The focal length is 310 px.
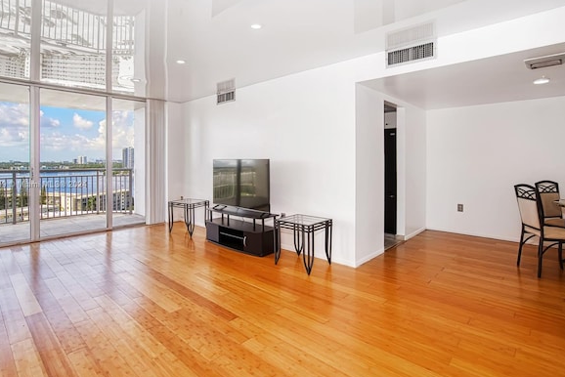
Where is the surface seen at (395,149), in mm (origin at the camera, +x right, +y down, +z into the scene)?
(1853, -637, 5079)

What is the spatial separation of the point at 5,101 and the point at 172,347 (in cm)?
518

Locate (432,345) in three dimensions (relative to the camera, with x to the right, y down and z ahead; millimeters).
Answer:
(1035, 1084, 2156)

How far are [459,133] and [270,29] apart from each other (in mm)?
4076

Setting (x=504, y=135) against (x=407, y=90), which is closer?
(x=407, y=90)

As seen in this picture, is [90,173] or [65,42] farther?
[90,173]

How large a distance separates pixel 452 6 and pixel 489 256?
3.27 meters

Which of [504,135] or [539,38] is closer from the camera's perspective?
[539,38]

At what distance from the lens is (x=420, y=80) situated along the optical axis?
3.54m

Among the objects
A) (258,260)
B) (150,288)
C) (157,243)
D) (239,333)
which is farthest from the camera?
(157,243)

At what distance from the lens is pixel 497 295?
2973 millimetres

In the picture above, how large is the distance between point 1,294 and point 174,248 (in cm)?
195

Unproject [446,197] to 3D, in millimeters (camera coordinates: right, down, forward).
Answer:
(2944, 165, 5594)

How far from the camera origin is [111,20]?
8.52 feet

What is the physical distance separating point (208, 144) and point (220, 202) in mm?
1502

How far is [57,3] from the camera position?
231 centimetres

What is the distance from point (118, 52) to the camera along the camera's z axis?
3.36 meters

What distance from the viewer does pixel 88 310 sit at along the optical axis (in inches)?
101

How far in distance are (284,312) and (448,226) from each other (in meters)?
4.22

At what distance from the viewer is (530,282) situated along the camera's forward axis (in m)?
3.27

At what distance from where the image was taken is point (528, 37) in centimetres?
258

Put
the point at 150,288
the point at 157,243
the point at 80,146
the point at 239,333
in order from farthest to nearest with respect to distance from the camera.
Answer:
the point at 80,146 → the point at 157,243 → the point at 150,288 → the point at 239,333

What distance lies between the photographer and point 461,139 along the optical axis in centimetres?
533
